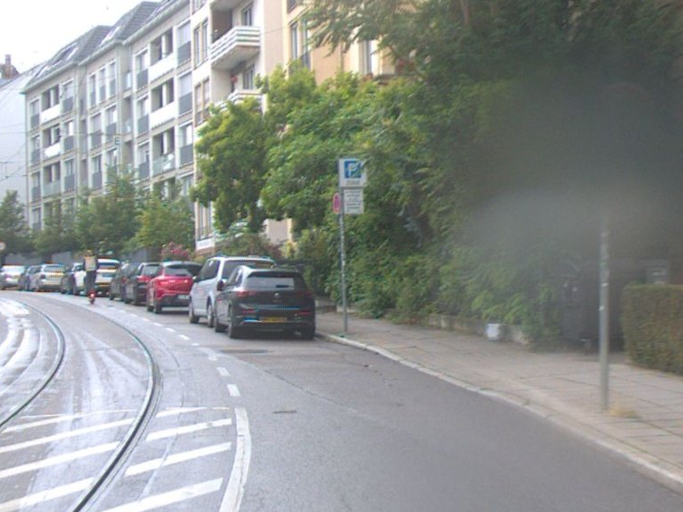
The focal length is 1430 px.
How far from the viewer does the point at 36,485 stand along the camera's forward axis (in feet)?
36.8

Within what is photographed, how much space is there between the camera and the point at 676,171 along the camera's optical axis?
23314 millimetres

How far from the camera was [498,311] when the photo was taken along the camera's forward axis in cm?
2520

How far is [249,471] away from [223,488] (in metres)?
0.86

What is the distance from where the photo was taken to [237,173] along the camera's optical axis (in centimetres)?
4318

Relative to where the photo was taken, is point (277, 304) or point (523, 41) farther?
point (277, 304)

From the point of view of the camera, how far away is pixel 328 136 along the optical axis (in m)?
39.0

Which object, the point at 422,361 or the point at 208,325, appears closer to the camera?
the point at 422,361

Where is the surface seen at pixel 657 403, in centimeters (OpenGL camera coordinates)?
(337, -151, -1504)

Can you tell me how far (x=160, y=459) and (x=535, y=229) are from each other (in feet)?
41.6

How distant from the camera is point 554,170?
77.5 ft

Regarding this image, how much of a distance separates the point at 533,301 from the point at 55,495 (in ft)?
47.8

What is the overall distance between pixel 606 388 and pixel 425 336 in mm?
13650

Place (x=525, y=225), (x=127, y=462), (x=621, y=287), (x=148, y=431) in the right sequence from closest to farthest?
1. (x=127, y=462)
2. (x=148, y=431)
3. (x=621, y=287)
4. (x=525, y=225)

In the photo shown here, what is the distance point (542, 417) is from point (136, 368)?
10996 mm

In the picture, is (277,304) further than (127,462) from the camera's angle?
Yes

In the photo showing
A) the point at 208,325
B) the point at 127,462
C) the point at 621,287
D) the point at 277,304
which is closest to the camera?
the point at 127,462

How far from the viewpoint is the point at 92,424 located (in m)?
15.6

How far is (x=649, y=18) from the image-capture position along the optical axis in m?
23.0

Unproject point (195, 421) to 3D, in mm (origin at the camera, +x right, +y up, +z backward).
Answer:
(-1542, -1678, -15334)

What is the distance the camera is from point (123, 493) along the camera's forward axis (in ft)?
34.2

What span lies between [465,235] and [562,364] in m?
4.29

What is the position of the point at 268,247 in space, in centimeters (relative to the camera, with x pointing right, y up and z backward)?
(-268, 32, -5326)
